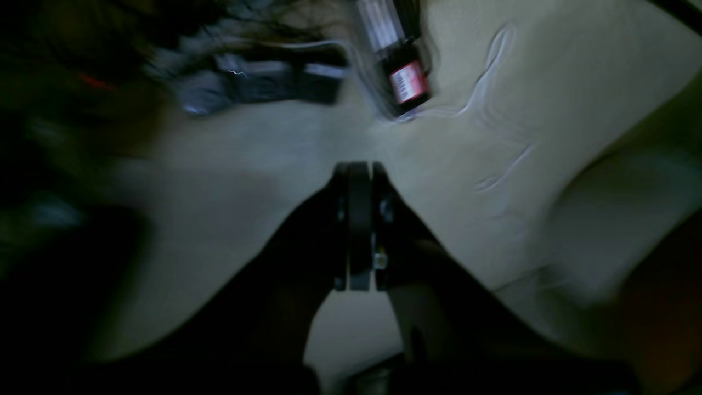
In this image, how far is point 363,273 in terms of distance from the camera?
9.7 cm

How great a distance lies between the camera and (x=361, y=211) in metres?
0.095
